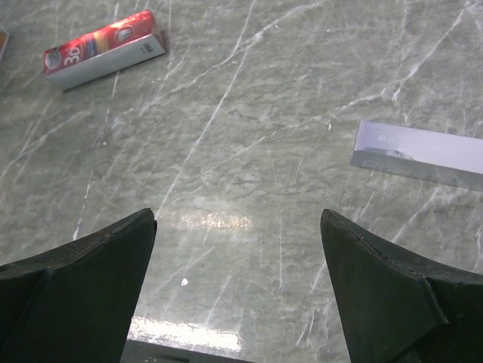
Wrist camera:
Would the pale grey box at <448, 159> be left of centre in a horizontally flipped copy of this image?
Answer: yes
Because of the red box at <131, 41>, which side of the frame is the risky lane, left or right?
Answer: left
